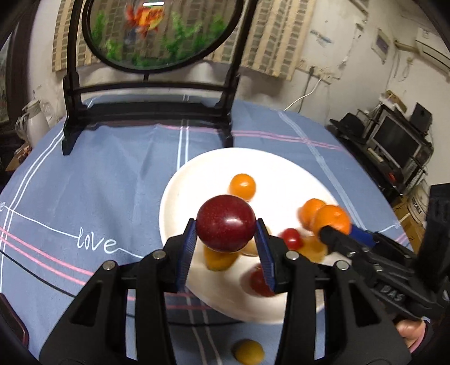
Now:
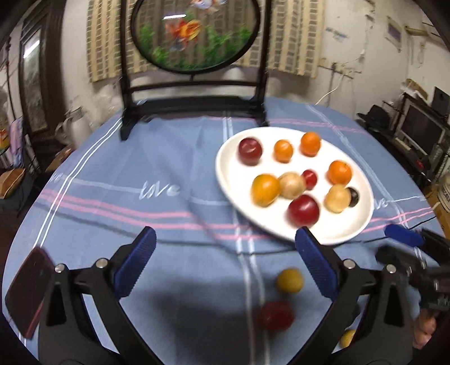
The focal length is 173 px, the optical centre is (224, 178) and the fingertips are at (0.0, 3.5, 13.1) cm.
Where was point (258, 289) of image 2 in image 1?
[216, 362]
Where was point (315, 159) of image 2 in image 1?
[285, 188]
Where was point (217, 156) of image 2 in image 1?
[163, 198]
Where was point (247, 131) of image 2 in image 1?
[205, 156]
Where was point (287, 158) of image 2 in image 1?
[247, 199]
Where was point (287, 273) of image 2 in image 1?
[247, 350]
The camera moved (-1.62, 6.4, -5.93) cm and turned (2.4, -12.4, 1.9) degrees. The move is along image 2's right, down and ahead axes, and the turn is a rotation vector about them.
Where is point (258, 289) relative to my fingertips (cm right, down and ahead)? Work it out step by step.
Match in image 1: (216, 362)
Lens distortion: too large to triangulate
Depth ~ 14.1 cm
Right of the camera ~ 3.3 cm
Down from the camera ~ 10.9 cm
Offset = (right, down, depth) - fingertips = (3.3, 10.9, 14.1) - (0.0, 3.5, 13.1) = (3.3, 7.4, 1.0) cm
Between the fingers? no
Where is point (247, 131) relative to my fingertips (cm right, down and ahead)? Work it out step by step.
Match in image 1: (205, 156)
Lens distortion: small
Without the rotation = (205, 156) rotated by (-2.4, 12.4, -1.9) degrees = (242, 163)
Shift in y = 163 - 131 = 32 px
Pixels from centre = 163 - 178 = -15 px
Depth = (focal length * move down - pixels from centre * move ahead) / shift = (173 * 6.4 - (-15) * (-5.93)) / 32 = (1107.2 - 88.95) / 32 = 1018.25 / 32 = 31.8 cm
Right of the camera ~ 4.4 cm
Down from the camera ~ -8.8 cm
Offset = (right, down, depth) - fingertips = (4.4, -8.8, 31.8) - (0.0, 3.5, 13.1) = (4.4, -12.3, 18.7) cm
Between the fingers? no
